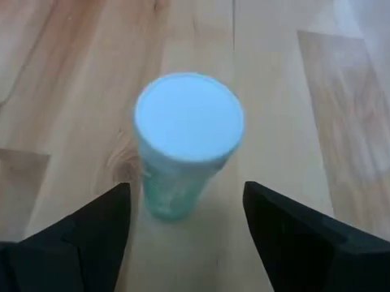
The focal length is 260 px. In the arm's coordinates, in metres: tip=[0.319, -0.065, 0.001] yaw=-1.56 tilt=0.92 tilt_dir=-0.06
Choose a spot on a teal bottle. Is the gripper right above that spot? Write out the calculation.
Teal bottle: at (185, 150)
Where the gripper would land: (190, 195)
Offset right in the picture ~ -0.011 m
Offset up in the picture ~ -0.013 m (as if seen from straight overhead; perspective puts the point's pixel above the landing spot)
Picture right, in the arm's axes = (cos(yaw), sin(yaw)) = (cos(-1.56), sin(-1.56)) = (0.011, -1.000)
Picture up, in the arm's axes = (-sin(yaw), cos(yaw)) = (1.000, 0.011)
Move = offset right * picture right + offset up * picture up = -0.011 * (0.011, -1.000) + (-0.013) * (1.000, 0.011) = (-0.013, 0.011) m
New position = tip + move = (0.319, -0.065) + (-0.013, 0.011) = (0.306, -0.054) m
Distance to move = sqrt((-0.013)**2 + 0.011**2) = 0.017 m
Lined up (within 0.02 m)? 0.017 < 0.02, so yes
